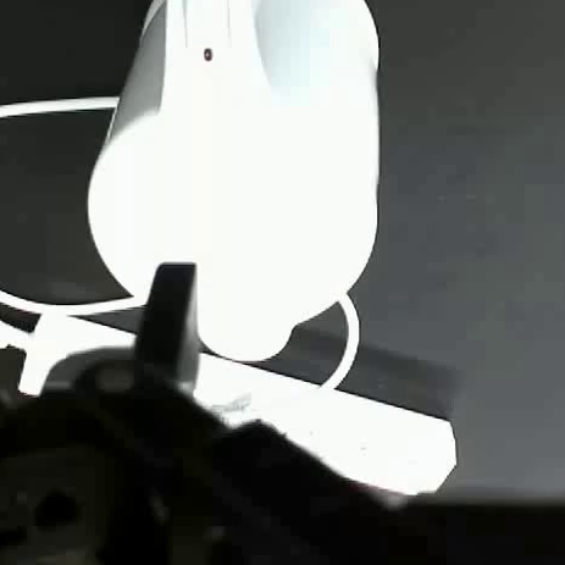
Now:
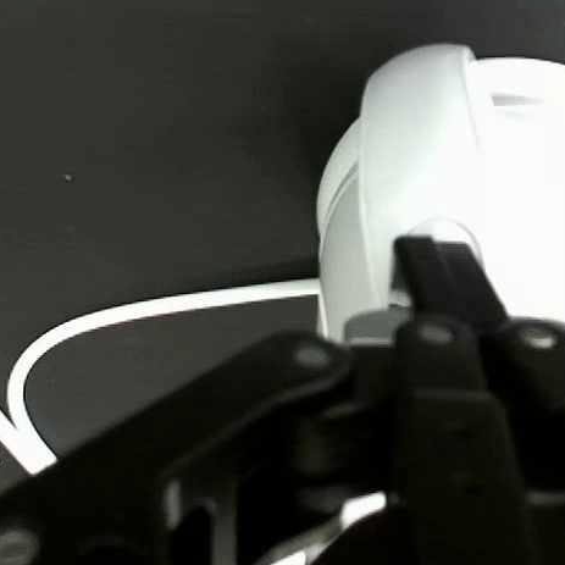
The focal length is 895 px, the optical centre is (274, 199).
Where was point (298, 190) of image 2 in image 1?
[131, 31]
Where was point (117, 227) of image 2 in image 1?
out of view
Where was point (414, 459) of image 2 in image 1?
on the gripper
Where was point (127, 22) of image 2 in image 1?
out of view
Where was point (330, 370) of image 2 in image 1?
on the gripper
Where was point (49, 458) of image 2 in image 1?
out of view
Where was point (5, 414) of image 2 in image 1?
out of view
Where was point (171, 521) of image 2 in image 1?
on the gripper
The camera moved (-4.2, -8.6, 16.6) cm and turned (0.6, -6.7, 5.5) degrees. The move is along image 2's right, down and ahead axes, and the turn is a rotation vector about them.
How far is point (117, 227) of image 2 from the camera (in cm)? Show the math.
In image 1: out of view, so can't triangulate
Depth: about 38.3 cm
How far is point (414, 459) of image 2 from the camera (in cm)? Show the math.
In image 1: it moves with the camera, so can't triangulate
Depth: about 9.3 cm
